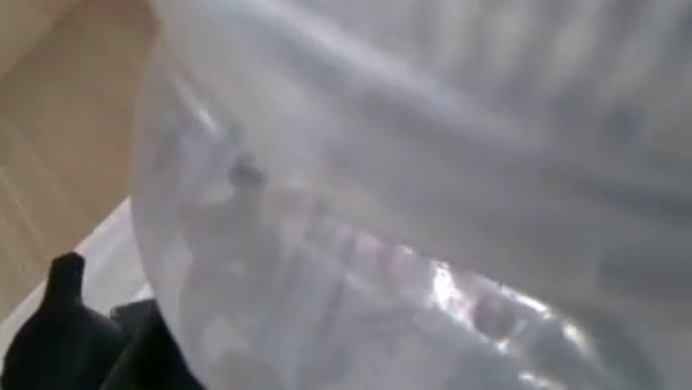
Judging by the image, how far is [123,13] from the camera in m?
0.529

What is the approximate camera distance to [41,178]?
45.9cm

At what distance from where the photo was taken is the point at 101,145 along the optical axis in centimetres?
44.9

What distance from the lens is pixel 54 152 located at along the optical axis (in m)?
0.470

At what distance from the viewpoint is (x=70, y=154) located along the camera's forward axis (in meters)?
0.460

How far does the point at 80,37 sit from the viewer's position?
54.0 cm

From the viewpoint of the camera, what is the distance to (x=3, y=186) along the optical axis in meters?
0.474

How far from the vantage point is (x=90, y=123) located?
468 millimetres
